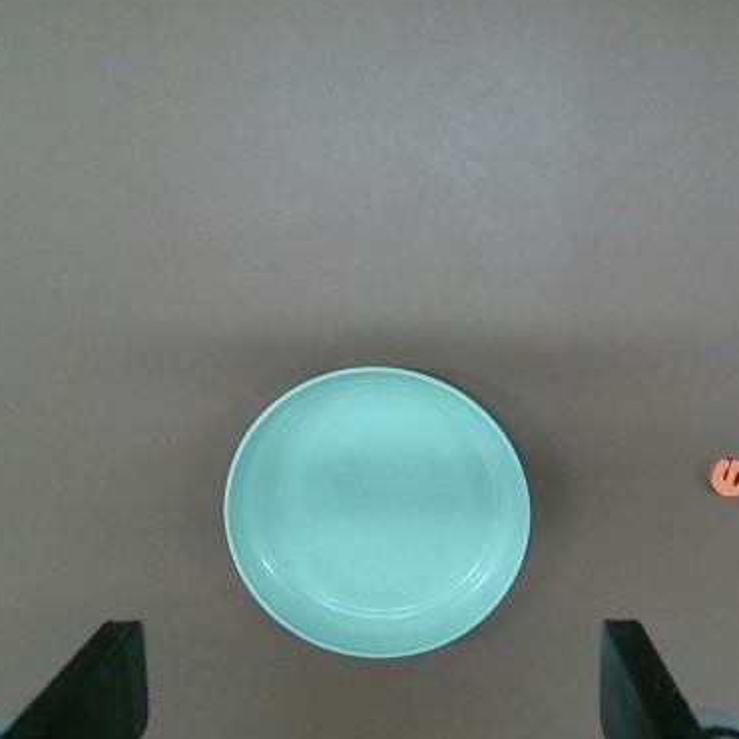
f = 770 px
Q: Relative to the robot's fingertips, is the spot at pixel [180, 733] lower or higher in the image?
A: In the image, the spot at pixel [180, 733] appears lower than the robot's fingertips.
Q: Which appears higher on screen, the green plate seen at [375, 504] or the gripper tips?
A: The green plate seen at [375, 504] is higher in the image.
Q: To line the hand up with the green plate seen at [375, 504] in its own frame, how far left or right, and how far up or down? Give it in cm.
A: To line the gripper up with the green plate seen at [375, 504] in its own frame, it should move 2.3cm to the left and 7.5cm down.
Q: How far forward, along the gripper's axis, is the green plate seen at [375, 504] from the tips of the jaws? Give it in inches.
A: Approximately 13.7in.
